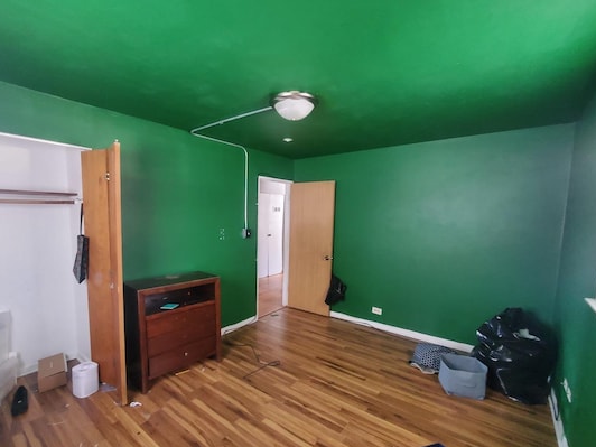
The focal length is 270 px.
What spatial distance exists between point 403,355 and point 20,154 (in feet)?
13.5

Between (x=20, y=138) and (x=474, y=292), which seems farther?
(x=474, y=292)

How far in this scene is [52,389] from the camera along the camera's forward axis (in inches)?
80.7

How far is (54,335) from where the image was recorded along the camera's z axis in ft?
7.57

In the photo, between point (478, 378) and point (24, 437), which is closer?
point (24, 437)

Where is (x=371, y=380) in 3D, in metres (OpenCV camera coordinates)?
(0.67, 1.47, 2.54)

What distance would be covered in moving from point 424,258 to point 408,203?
0.70 meters

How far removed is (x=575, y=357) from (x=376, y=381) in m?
1.38

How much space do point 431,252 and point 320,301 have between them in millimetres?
1701

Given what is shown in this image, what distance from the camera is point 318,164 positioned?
4.22 metres

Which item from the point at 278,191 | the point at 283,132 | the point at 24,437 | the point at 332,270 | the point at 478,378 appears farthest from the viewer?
the point at 278,191

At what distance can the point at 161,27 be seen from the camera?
1249mm

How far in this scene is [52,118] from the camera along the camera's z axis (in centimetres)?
202

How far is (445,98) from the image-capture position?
2109mm

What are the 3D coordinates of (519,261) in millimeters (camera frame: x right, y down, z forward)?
(2247, 401, 2958)

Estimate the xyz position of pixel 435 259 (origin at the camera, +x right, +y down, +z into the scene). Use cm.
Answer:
(162, 44, 337)

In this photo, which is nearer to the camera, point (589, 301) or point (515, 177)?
point (589, 301)

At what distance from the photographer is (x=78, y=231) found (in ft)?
7.52

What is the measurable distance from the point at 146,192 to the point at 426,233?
3.19m

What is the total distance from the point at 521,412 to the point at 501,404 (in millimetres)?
124

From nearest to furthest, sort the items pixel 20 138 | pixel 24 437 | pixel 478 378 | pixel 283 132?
pixel 24 437 → pixel 20 138 → pixel 478 378 → pixel 283 132

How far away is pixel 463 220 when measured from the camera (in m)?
3.22

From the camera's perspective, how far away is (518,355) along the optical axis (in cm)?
237
